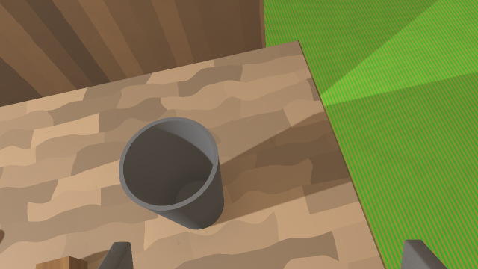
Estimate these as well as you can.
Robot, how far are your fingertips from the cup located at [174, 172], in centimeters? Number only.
17.4
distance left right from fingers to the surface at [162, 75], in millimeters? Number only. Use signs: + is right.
-97
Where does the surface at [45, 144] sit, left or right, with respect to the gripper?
left
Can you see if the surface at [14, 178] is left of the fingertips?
yep
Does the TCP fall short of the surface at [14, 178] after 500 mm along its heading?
nope
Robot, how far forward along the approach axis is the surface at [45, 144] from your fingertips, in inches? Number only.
9.0
